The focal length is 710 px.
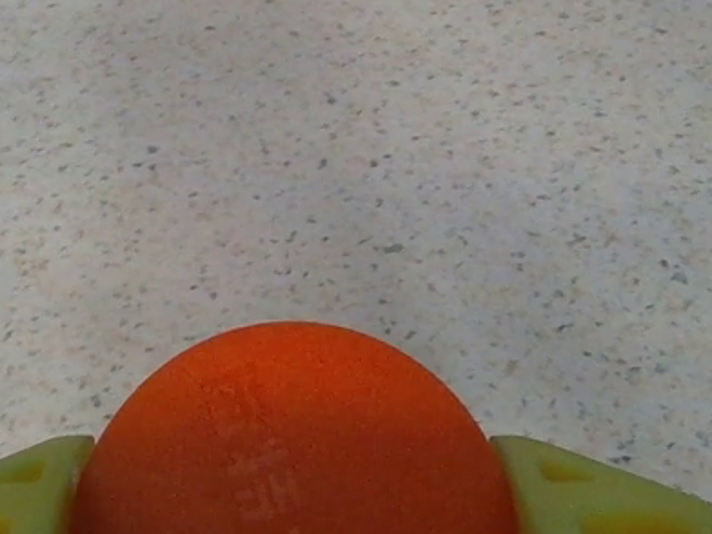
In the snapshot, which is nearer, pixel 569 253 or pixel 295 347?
pixel 295 347

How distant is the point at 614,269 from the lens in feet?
0.875

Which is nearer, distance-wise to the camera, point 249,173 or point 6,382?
point 6,382

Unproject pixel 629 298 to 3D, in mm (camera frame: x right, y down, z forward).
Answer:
(96, 11, 262)

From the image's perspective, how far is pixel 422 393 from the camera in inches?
3.39

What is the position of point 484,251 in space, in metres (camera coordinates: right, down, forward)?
(0.047, -0.006, 0.270)

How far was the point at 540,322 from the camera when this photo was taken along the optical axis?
0.847 feet

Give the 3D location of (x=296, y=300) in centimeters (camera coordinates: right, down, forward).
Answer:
(-2.2, 1.2, 26.1)

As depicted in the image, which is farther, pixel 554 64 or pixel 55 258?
pixel 554 64

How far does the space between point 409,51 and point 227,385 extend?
0.255 metres

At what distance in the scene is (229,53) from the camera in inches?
12.26

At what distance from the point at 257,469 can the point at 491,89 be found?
0.825 feet

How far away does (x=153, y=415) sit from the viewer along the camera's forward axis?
0.267 ft

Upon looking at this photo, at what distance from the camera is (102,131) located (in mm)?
293

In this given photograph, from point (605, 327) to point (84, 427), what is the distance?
0.603 ft

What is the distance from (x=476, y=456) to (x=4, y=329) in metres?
0.225

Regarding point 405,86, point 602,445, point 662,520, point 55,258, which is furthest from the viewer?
point 405,86

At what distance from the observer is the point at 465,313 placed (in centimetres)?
25.9

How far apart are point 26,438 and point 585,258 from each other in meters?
0.209

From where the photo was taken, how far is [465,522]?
0.079 meters

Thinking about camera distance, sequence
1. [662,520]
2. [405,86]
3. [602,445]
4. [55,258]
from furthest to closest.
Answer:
1. [405,86]
2. [55,258]
3. [602,445]
4. [662,520]

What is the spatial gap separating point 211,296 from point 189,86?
0.102m

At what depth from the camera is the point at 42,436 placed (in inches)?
9.44
